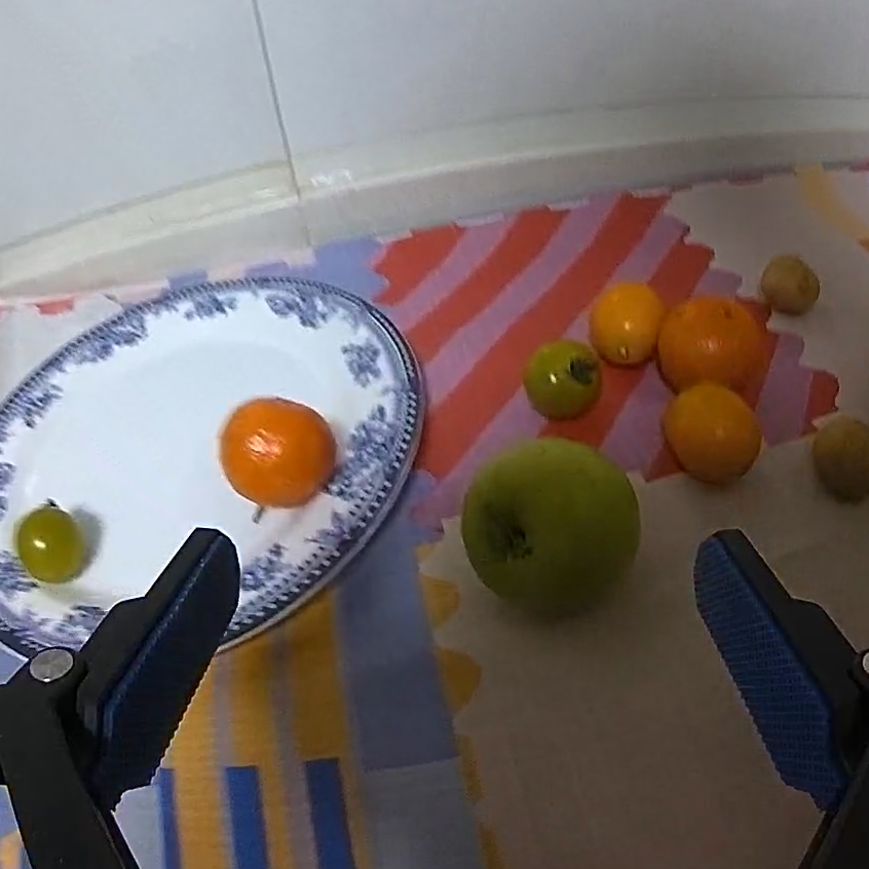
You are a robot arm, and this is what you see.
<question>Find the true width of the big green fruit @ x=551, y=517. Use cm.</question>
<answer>Close to 4.8 cm.</answer>
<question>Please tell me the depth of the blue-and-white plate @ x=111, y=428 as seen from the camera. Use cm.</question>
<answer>The camera is 25.8 cm from the blue-and-white plate @ x=111, y=428.</answer>
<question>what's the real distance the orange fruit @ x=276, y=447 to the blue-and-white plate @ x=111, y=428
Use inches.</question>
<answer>It comes to 4.6 in.</answer>
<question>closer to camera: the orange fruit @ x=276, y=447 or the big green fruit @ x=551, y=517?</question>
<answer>The big green fruit is nearer.</answer>
